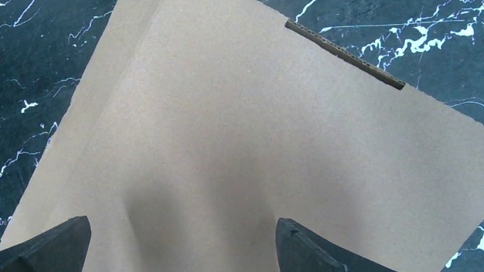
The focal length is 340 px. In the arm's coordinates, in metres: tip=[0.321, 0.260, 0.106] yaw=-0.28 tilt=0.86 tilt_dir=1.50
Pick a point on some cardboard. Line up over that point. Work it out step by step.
Cardboard: pixel (230, 131)
Going straight down, the gripper lands at: (192, 218)
Offset right in the image ≈ 0.020 m
Offset up in the image ≈ 0.043 m
Image right, in the arm's axes = (cos(yaw), sin(yaw)) = (cos(-0.28), sin(-0.28)) = (0.961, -0.276)
Image up, in the arm's axes = (-sin(yaw), cos(yaw)) = (0.276, 0.961)
Move = offset right × image right + offset up × image up = 0.020 × (0.961, -0.276) + 0.043 × (0.276, 0.961) = (0.031, 0.036) m
Target = tip + move = (0.321, 0.260) + (0.031, 0.036) = (0.352, 0.296) m
Distance to move = √(0.031² + 0.036²) = 0.048 m
Lined up to begin with (within 0.02 m)? 0.048 ≥ 0.02, so no
